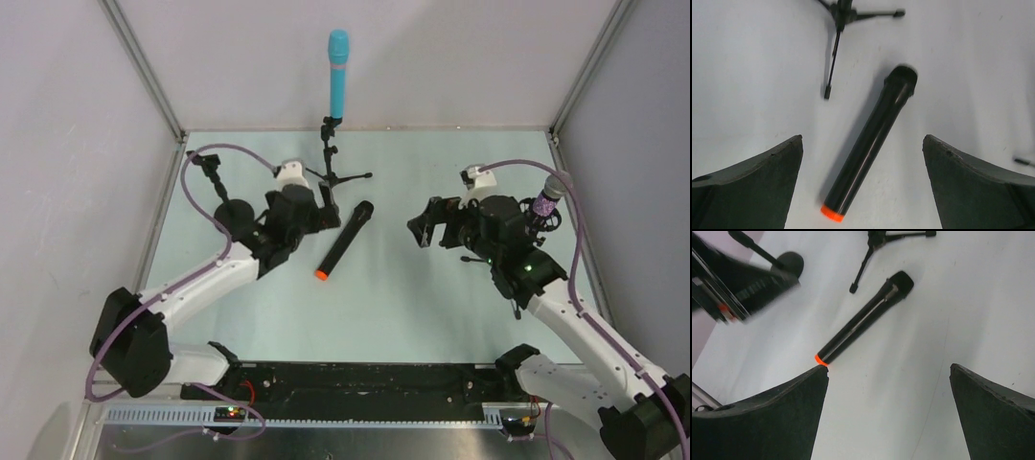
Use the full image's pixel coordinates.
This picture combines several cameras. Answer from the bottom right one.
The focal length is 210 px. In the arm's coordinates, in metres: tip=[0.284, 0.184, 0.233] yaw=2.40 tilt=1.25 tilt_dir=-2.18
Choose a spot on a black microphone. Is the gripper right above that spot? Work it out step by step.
Black microphone: at (864, 318)
Where the gripper would land: (939, 395)
Gap right in the picture ~ -0.123 m
Gap up in the picture ~ 0.143 m
Picture right, in the arm's axes = (cos(yaw), sin(yaw)) = (cos(2.40), sin(2.40)) = (-0.737, 0.675)
Picture up, in the arm's axes = (-sin(yaw), cos(yaw)) = (-0.675, -0.737)
Move = gap right * picture right + gap up * picture up = -0.123 * (-0.737, 0.675) + 0.143 * (-0.675, -0.737) = (-0.006, -0.188) m
Goal = tip + move = (0.284, 0.184) + (-0.006, -0.188) = (0.278, -0.004) m
Distance to move = sqrt((-0.006)**2 + (-0.188)**2) = 0.188 m
Lined up (within 0.02 m)? 0.188 >= 0.02, so no
